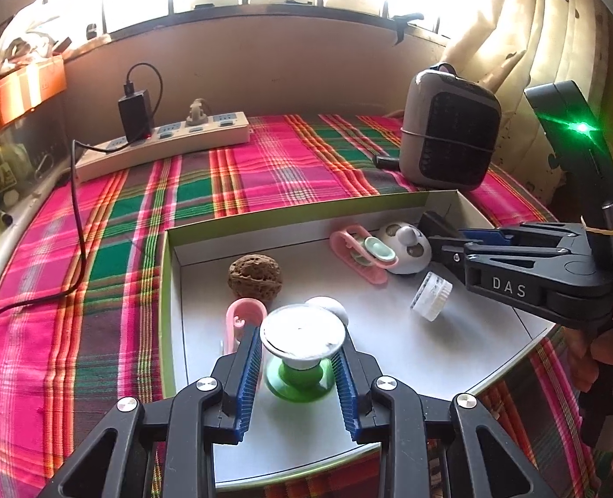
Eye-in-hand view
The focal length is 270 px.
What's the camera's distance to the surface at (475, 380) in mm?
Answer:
128
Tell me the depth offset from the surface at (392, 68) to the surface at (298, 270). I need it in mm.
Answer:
-274
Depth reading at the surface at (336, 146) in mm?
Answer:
341
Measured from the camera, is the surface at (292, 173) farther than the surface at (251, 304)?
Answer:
yes
